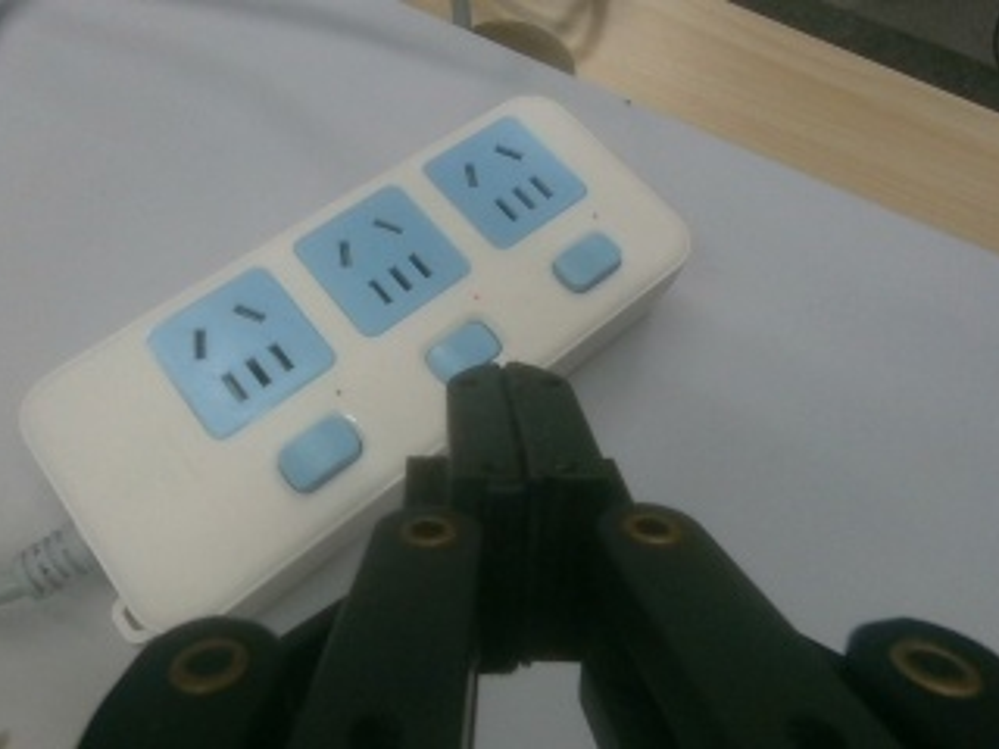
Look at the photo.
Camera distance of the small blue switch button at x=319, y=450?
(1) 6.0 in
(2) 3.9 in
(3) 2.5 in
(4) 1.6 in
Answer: 1
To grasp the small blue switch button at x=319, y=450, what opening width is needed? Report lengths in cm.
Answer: 1.1 cm
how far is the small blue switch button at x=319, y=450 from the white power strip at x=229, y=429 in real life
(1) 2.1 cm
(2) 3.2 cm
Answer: 1
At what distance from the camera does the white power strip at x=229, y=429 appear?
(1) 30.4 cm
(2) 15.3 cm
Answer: 2
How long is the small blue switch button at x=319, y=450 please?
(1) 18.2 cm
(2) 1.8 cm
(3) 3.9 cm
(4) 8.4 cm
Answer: 2
